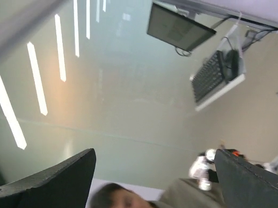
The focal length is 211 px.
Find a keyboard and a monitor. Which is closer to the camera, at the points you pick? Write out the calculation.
Keyboard: pixel (212, 77), depth ≈ 79.9 cm
Monitor: pixel (178, 27), depth ≈ 62.9 cm
Depths: 62.9 < 79.9
Answer: monitor
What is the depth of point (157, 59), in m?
1.257
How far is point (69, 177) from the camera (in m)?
0.107
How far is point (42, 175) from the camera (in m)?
0.094
